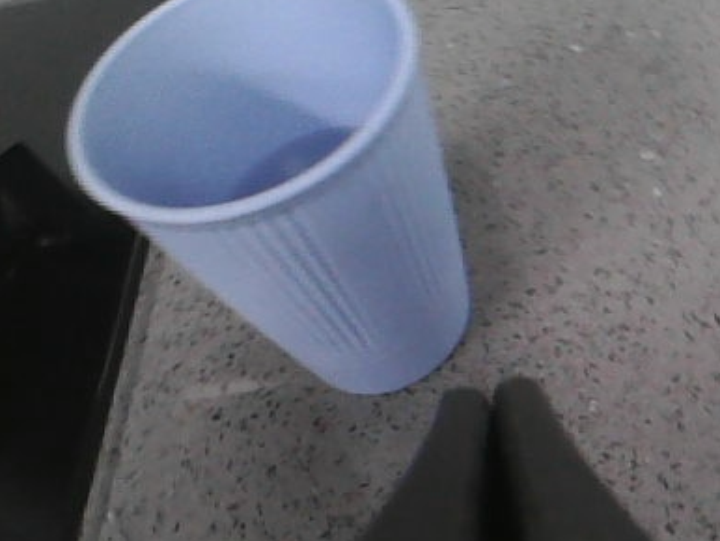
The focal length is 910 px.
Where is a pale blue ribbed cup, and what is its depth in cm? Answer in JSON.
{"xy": [254, 122], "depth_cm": 25.9}
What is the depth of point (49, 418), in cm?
28.7
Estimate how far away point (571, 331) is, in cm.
27.2
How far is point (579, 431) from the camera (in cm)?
25.2
